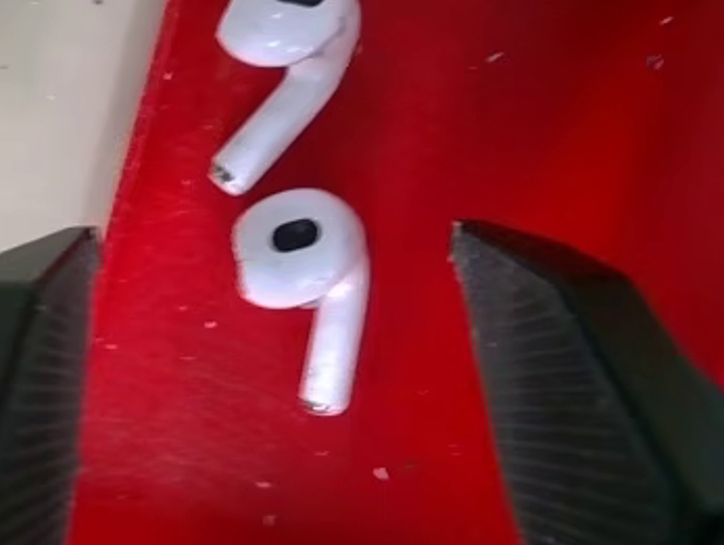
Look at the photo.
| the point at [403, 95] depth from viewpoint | 137 mm. |
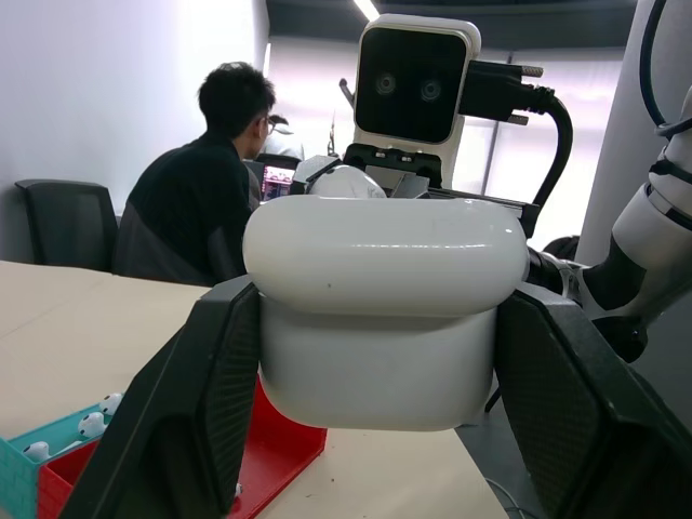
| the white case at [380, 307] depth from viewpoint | 78 mm. |
